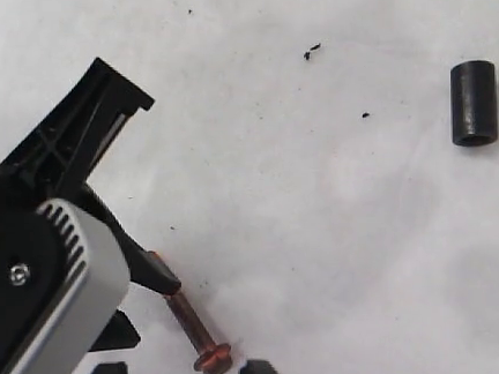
The overall length of the sleeve works out to 1.4 inches.
Relative to the camera, the sleeve sits at a depth of 9.2 inches.
